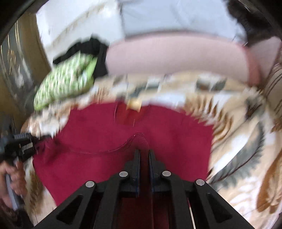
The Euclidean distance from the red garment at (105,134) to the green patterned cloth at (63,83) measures thirty-seven centimetres.
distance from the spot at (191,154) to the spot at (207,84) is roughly twenty-seven centimetres
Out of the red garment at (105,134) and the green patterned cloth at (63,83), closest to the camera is the red garment.
